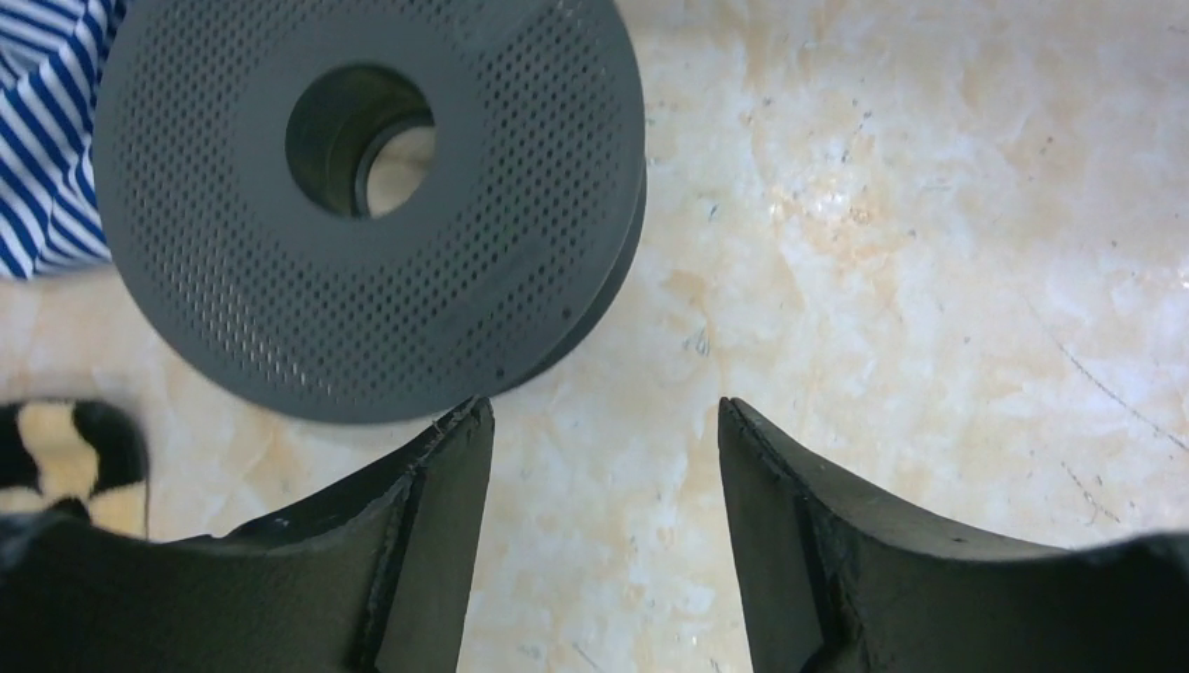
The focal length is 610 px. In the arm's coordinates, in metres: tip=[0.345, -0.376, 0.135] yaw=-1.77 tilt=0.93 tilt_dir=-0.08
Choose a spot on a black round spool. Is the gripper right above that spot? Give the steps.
Black round spool: at (356, 318)
Spot straight below the gripper: (645, 395)
Offset right in the image: about -0.092 m
Offset up in the image: about 0.028 m
Image right, in the arm's axes = (cos(yaw), sin(yaw)) = (cos(-1.77), sin(-1.77)) = (-0.198, -0.980)
Image up, in the arm's axes = (-sin(yaw), cos(yaw)) = (0.980, -0.198)
Move = offset right * image right + offset up * image up = -0.092 * (-0.198, -0.980) + 0.028 * (0.980, -0.198) = (0.046, 0.085) m
New position = tip + move = (0.345, -0.376) + (0.046, 0.085) = (0.391, -0.291) m
Length of the move = sqrt(0.046^2 + 0.085^2) = 0.097 m
Lined up (within 0.02 m)? 0.097 >= 0.02, so no
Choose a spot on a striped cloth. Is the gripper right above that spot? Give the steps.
Striped cloth: at (55, 31)
Spot straight below the gripper: (645, 395)
Offset right in the image: about -0.237 m
Offset up in the image: about 0.149 m
Image right, in the arm's axes = (cos(yaw), sin(yaw)) = (cos(-1.77), sin(-1.77)) = (-0.198, -0.980)
Image up, in the arm's axes = (-sin(yaw), cos(yaw)) = (0.980, -0.198)
Move = offset right * image right + offset up * image up = -0.237 * (-0.198, -0.980) + 0.149 * (0.980, -0.198) = (0.193, 0.203) m
New position = tip + move = (0.345, -0.376) + (0.193, 0.203) = (0.538, -0.173) m
Length of the move = sqrt(0.193^2 + 0.203^2) = 0.280 m
Lined up (within 0.02 m)? 0.280 >= 0.02, so no
